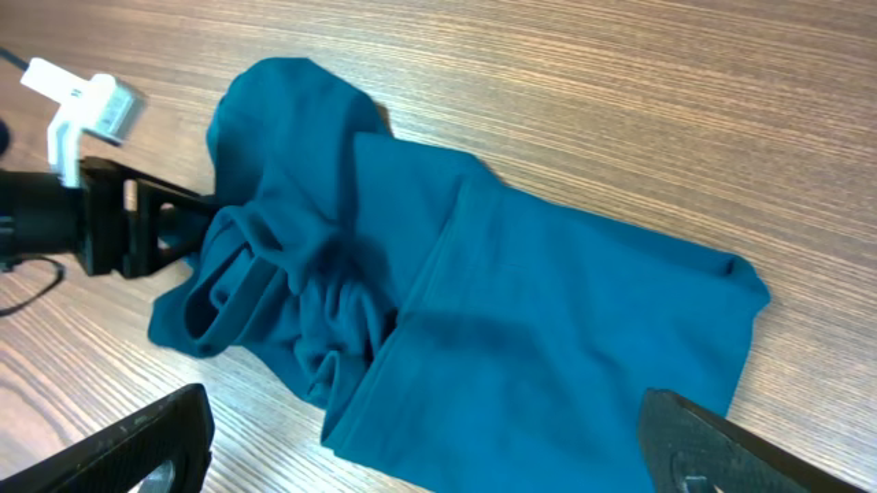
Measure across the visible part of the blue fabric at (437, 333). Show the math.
Real size ≈ 19.9 cm
Edges: (376, 468), (505, 186)
Apparent size = √((505 − 376)² + (468 − 186)²) = 310 px
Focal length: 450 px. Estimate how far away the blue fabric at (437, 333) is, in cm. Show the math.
Depth = focal length × real size ÷ apparent size = 450 × 19.9 ÷ 310 = 28.9 cm
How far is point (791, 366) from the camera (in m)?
0.260
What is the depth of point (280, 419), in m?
0.360
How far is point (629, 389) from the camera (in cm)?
25.9
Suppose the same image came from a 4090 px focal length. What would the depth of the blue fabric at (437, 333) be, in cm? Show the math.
Depth = focal length × real size ÷ apparent size = 4090 × 19.9 ÷ 310 = 262.6 cm
